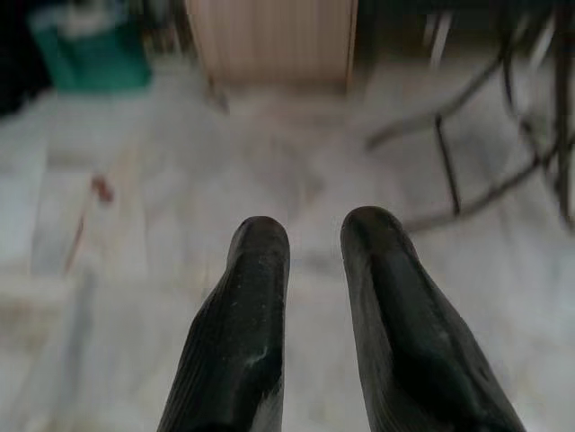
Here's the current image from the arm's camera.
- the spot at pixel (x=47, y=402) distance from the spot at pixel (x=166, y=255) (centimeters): 39.5
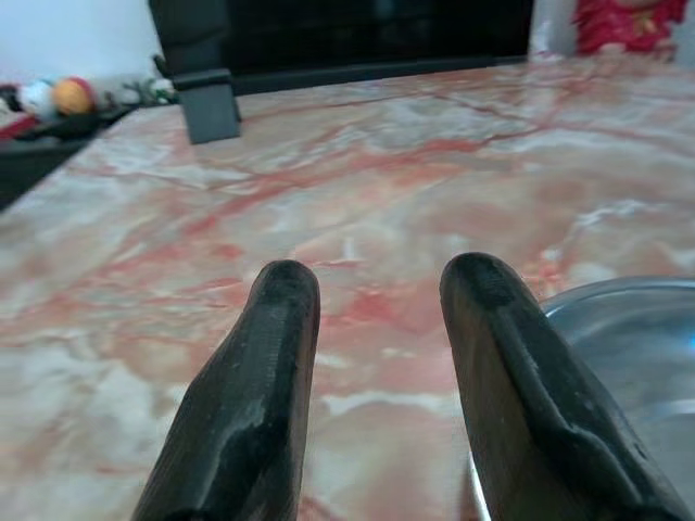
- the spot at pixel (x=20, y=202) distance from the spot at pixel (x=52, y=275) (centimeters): 19.9
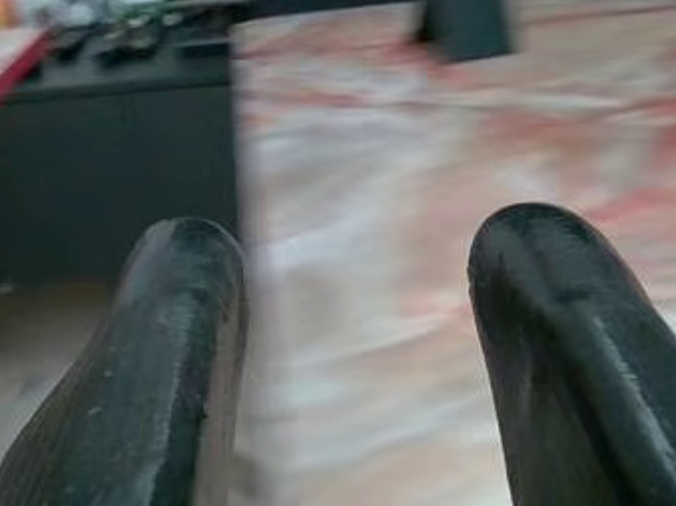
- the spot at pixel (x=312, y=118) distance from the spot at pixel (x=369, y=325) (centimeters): 25.7
